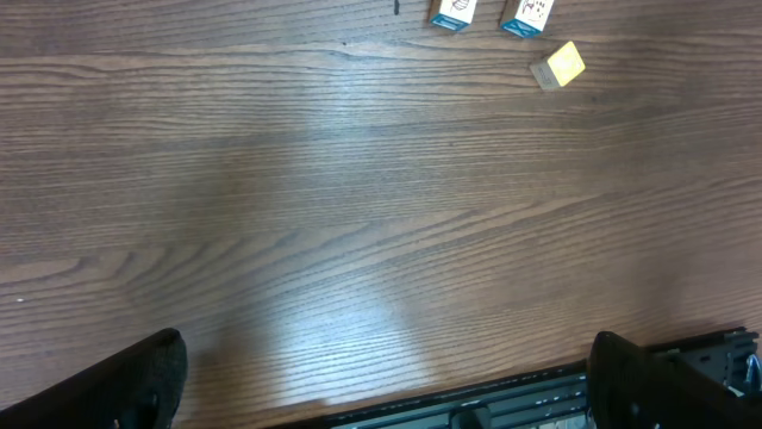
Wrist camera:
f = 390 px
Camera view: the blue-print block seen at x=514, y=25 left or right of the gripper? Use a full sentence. Horizontally, the blue-print block seen at x=514, y=25 is offset from the gripper to the right.
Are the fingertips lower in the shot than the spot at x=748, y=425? No.
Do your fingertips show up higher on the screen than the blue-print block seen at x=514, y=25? No.
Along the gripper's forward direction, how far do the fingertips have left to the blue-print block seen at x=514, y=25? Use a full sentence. Along the gripper's pointing direction, the blue-print block seen at x=514, y=25 lies ahead of the fingertips by 317 mm.
